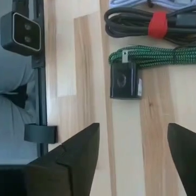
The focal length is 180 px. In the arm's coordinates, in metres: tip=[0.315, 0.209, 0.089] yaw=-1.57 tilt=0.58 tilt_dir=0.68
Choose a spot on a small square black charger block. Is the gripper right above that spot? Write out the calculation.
Small square black charger block: pixel (125, 81)
Where the gripper would land: (160, 122)
Gap right in the image: about -0.031 m
Gap up in the image: about 0.043 m
Image right, in the arm's axes = (cos(yaw), sin(yaw)) = (cos(-1.57), sin(-1.57)) = (0.001, -1.000)
Image up, in the arm's axes = (-sin(yaw), cos(yaw)) = (1.000, 0.001)
Move = gap right * image right + gap up * image up = -0.031 * (0.001, -1.000) + 0.043 * (1.000, 0.001) = (0.043, 0.031) m
Target = tip + move = (0.315, 0.209) + (0.043, 0.031) = (0.358, 0.240) m
Length of the move = sqrt(0.043^2 + 0.031^2) = 0.053 m
Lined up (within 0.02 m)? 0.053 >= 0.02, so no
